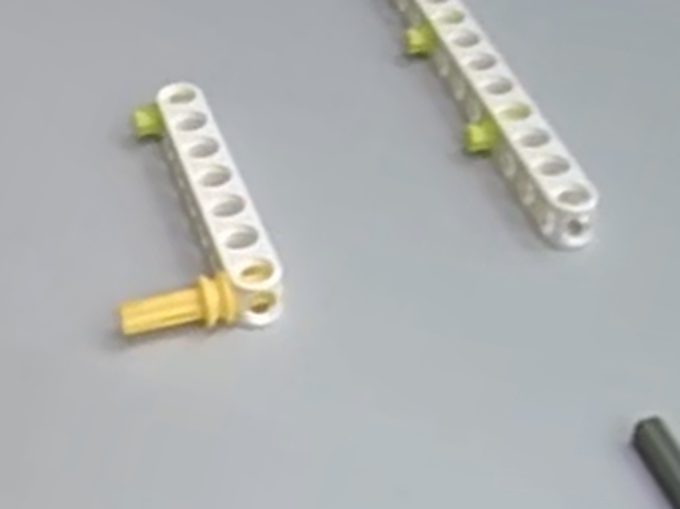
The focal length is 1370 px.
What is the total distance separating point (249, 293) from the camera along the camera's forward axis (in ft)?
0.81

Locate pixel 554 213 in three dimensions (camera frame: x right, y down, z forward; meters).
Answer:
(0.042, -0.008, 0.264)

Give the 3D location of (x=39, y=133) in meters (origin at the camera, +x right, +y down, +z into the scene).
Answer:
(-0.089, -0.036, 0.407)

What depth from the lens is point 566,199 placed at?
0.863ft

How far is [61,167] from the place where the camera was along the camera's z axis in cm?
41.0

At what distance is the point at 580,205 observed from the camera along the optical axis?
0.867 feet

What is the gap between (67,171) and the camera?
0.41 metres

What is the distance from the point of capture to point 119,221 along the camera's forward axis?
41.3 centimetres

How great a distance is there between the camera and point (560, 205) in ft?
0.86

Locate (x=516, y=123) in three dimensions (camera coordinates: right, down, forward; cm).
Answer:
(3.6, -2.7, 28.1)

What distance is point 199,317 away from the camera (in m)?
0.25

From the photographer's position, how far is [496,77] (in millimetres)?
293
